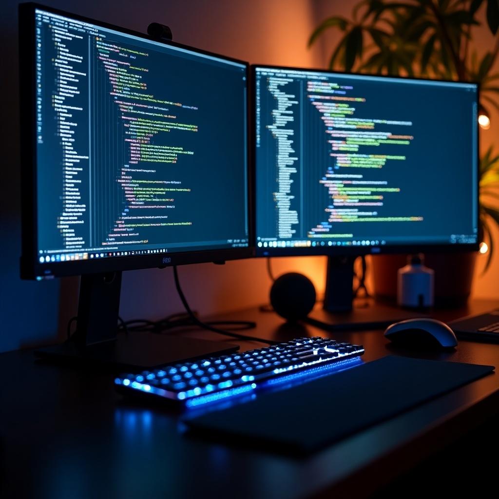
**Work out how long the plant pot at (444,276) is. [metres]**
0.21 meters

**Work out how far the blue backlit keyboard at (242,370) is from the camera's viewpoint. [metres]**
1.36 meters

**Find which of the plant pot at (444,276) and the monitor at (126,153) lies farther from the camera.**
The plant pot

